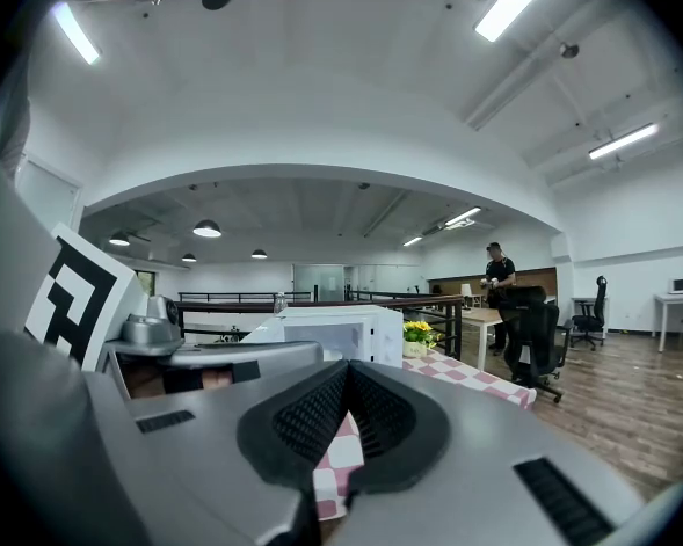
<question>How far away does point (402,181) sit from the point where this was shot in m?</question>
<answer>1.60 m.</answer>
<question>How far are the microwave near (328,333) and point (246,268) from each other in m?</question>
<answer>5.48 m</answer>
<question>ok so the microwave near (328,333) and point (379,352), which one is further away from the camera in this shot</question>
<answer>I think the microwave near (328,333).</answer>
